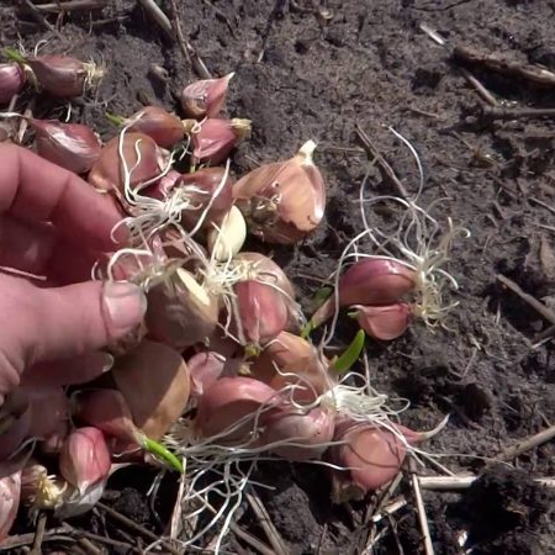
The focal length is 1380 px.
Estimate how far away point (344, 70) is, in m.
0.467
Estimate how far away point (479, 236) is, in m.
0.440
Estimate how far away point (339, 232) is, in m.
0.440
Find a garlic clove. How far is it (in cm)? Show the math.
Position in the image: (369, 286)
Edges: (310, 318), (411, 268)
Span in the image = √((411 − 310)² + (318 − 268)²) = 113 px
Real span ≈ 3.4 cm
Distance from the camera = focal length × real span / span in the image = 1380 × 3.4 / 113 = 41.5 cm
